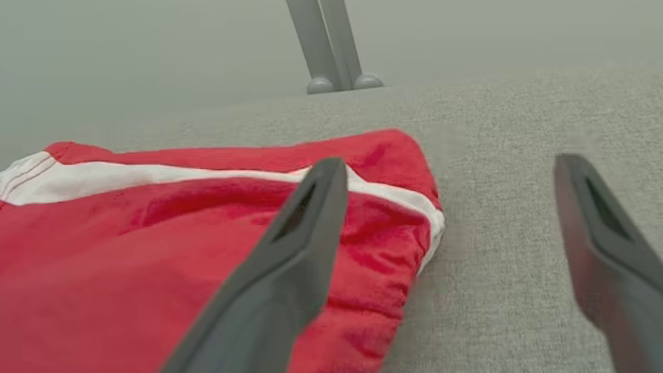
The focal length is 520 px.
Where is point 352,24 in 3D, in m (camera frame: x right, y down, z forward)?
(0.027, -0.209, 0.672)

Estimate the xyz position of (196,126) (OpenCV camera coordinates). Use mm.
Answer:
(-99, -46, 419)

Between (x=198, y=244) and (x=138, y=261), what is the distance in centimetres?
2.2

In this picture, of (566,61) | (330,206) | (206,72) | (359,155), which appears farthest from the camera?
(206,72)

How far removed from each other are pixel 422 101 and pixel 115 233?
0.671 feet

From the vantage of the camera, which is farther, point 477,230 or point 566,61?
point 566,61

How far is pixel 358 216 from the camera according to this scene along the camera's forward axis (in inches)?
8.20

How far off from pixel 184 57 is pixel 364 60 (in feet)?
0.833

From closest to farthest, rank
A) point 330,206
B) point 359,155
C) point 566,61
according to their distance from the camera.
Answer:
point 330,206
point 359,155
point 566,61

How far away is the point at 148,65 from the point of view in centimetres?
78.1

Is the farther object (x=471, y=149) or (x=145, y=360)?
(x=471, y=149)

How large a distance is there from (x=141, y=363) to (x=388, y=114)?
22.0 cm

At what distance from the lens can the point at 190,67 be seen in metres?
0.770

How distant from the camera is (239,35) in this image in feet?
2.372

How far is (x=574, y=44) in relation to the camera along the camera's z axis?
2.019 feet

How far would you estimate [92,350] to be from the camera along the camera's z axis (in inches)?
8.17

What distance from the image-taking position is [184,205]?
263 mm

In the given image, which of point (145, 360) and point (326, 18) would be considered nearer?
point (145, 360)

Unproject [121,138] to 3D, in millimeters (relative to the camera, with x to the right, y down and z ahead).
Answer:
(-157, -38, 434)

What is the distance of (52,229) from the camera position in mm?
294

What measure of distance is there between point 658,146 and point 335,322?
0.203 m

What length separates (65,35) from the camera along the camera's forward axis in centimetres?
77.9

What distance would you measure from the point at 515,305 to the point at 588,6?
0.517 metres
